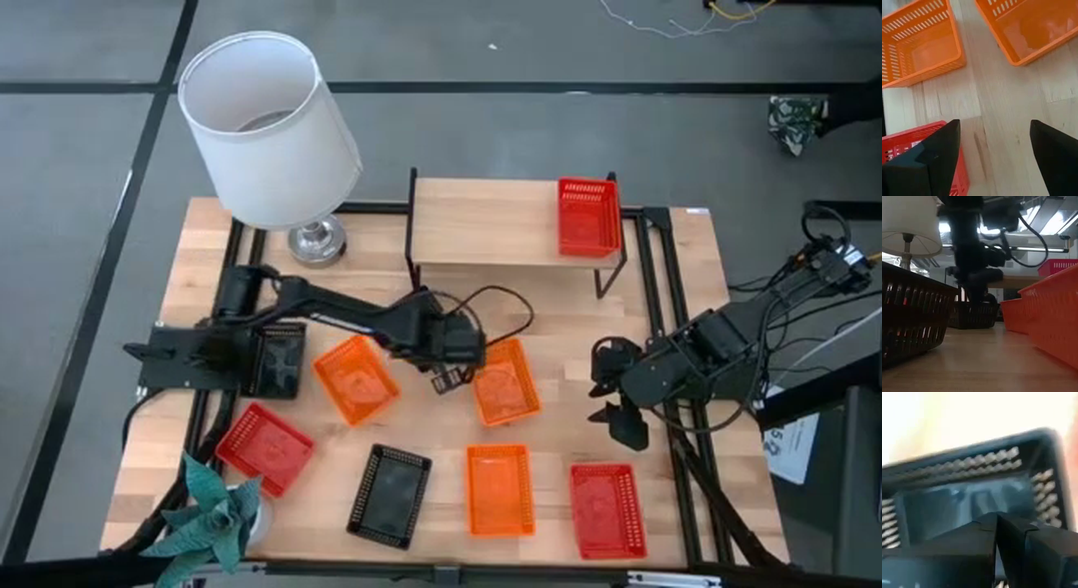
[INFO] point-to-point distance pixel 948,437–pixel 984,429 (centimetres): 3.0
[INFO] point-to-point distance pixel 1011,568–pixel 930,443 (centimetres): 12.1
[INFO] point-to-point distance pixel 900,456–pixel 1072,459 (centimetres): 14.2
[INFO] depth to pixel 984,429 (centimetres): 13.7
[INFO] depth of pixel 948,437 (centimetres): 14.5
[INFO] estimated depth of pixel 950,410 (centimetres): 14.4
[INFO] pixel 900,456 vs pixel 1011,568 nearer camera: pixel 1011,568
[INFO] farther one between pixel 930,443 and pixel 1072,459: pixel 930,443
